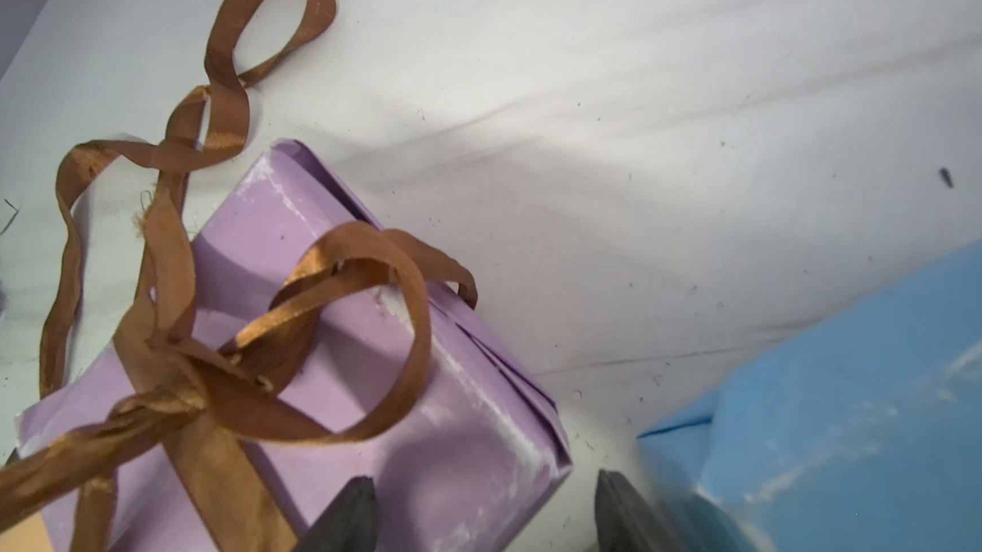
How far past the fingertips, in the pointing direction, is the bow at (356, 276)? No need to be exact.
~3 cm
lateral delta fingertips to the light blue box at (859, 447)
No need to be exact.
Right: 7 cm
Please give the horizontal and the vertical move that line up the jaws with the bow at (356, 276). No need to be exact.
Left: 3 cm and up: 4 cm
Vertical offset of the light blue box at (859, 447) w.r.t. gripper axis, end-effector frame. No need to be exact.
Up: 3 cm
